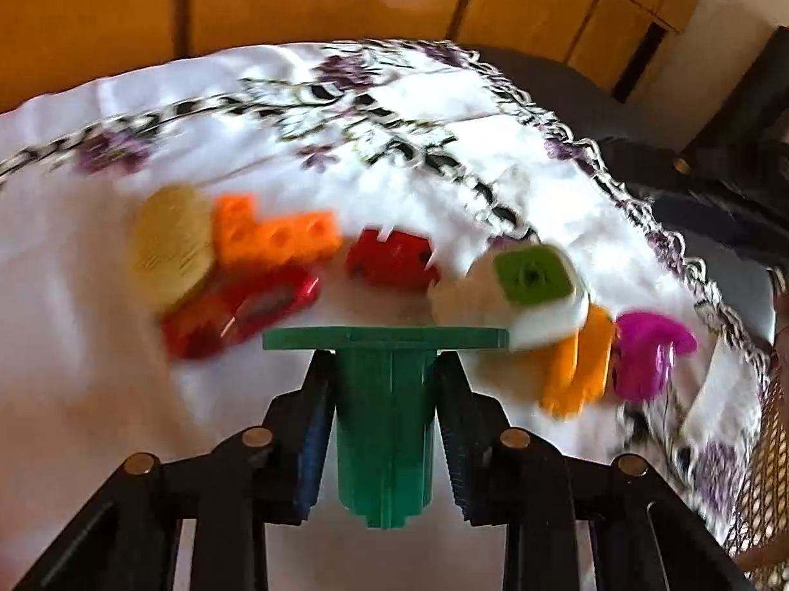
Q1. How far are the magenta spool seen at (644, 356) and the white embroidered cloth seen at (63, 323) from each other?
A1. about 30.1 centimetres

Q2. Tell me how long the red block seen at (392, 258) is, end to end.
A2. about 4.7 centimetres

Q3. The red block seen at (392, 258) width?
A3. about 3.1 centimetres

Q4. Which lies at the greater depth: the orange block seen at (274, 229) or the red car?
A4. the orange block

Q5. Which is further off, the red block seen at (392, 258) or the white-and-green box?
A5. the red block

